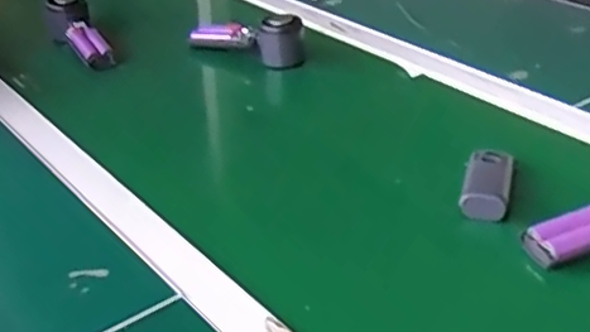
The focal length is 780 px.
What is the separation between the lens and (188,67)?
3.441ft

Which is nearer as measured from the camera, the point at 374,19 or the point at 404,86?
the point at 404,86

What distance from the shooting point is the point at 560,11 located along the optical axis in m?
1.14

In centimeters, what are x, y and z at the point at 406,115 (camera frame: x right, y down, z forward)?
(14.5, -6.6, 101.7)

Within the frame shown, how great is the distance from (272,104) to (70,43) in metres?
0.27

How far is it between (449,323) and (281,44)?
455 mm

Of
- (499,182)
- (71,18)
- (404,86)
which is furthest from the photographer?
(71,18)

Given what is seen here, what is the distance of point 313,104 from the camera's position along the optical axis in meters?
1.03

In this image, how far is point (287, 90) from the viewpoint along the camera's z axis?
3.282 feet

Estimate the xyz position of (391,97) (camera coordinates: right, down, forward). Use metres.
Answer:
(0.123, -0.087, 0.999)

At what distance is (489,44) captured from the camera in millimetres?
1047

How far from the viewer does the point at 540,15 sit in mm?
1145

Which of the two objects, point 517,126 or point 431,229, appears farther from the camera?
point 431,229

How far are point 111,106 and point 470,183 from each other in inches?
20.73

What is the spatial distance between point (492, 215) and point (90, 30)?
0.58 m

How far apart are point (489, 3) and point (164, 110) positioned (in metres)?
0.51

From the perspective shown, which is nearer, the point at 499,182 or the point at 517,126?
the point at 499,182

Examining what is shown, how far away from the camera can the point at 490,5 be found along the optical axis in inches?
45.23

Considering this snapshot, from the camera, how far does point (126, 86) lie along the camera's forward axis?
1019 millimetres

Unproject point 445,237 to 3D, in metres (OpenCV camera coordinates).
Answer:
(0.206, 0.098, 1.079)

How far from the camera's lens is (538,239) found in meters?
0.62

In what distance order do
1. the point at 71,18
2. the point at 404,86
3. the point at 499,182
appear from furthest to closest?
1. the point at 71,18
2. the point at 404,86
3. the point at 499,182

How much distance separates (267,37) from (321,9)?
10.05 inches
